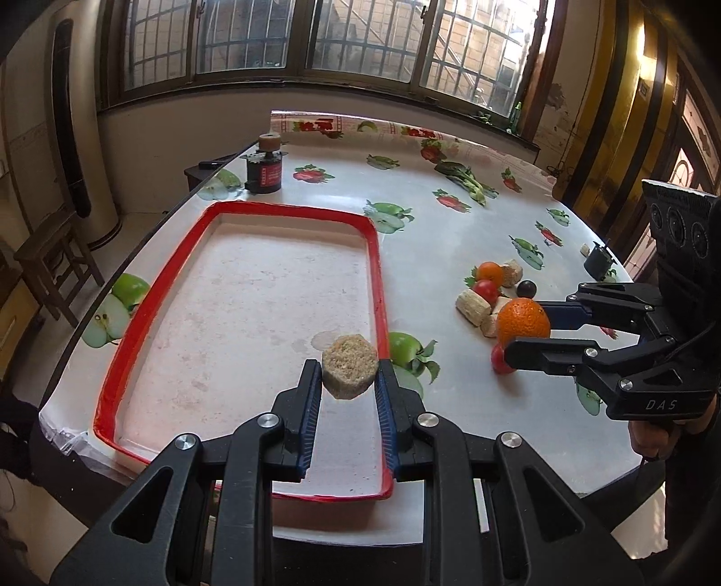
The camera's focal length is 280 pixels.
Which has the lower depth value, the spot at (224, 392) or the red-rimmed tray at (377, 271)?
the spot at (224, 392)
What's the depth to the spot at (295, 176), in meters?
approximately 0.464 meters
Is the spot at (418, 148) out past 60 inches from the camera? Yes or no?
no
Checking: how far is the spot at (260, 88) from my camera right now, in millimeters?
approximately 1075 millimeters
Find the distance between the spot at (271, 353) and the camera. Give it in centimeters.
approximately 21.7 centimeters
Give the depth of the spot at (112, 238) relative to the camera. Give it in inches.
approximately 54.1 inches
